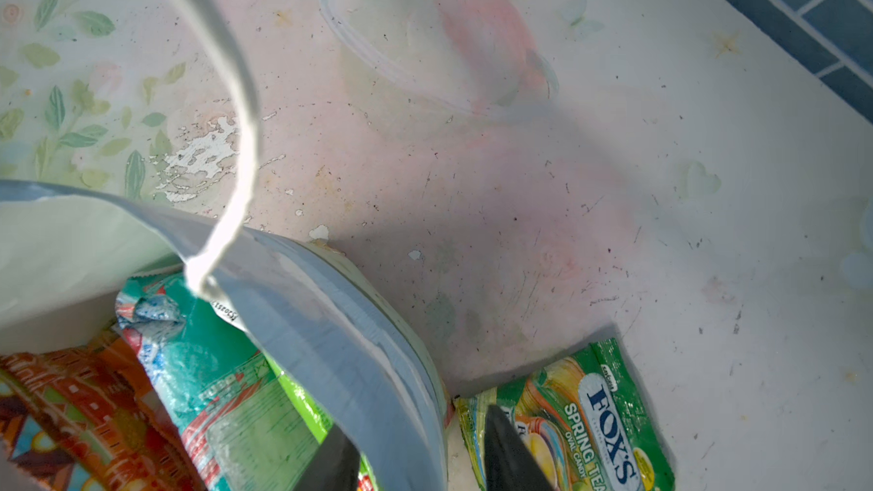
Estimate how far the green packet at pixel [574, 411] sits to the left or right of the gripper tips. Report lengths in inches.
right: 5.5

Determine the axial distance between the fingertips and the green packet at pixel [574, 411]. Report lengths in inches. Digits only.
5.1

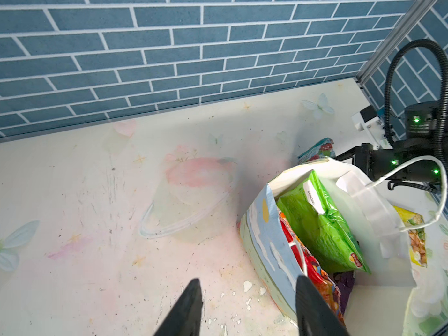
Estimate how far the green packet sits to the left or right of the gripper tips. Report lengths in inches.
right: 4.6

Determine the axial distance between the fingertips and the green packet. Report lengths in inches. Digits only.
8.2

